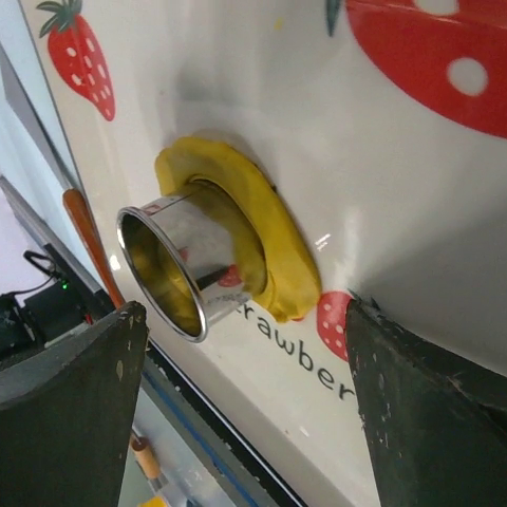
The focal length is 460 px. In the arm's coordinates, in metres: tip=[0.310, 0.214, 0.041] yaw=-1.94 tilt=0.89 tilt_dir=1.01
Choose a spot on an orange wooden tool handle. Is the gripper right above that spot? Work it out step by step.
Orange wooden tool handle: pixel (74, 208)
Where the gripper would land: (296, 276)
Gap right in the image ≈ -0.241 m
Gap up in the image ≈ -0.103 m (measured parallel to the ground, though from here the point appears above the landing spot)
Image right, in the arm's axes = (cos(yaw), sin(yaw)) = (cos(-1.94), sin(-1.94)) = (-0.361, -0.933)
Image up, in the arm's axes = (-sin(yaw), cos(yaw)) = (0.933, -0.361)
Move = gap right × image right + gap up × image up = -0.241 × (-0.361, -0.933) + (-0.103) × (0.933, -0.361) = (-0.009, 0.262) m
Goal = tip + move = (0.310, 0.214) + (-0.009, 0.262) = (0.301, 0.476) m
Distance to move = √((-0.009)² + 0.262²) = 0.262 m
Lined up (within 0.02 m)? 0.262 ≥ 0.02, so no
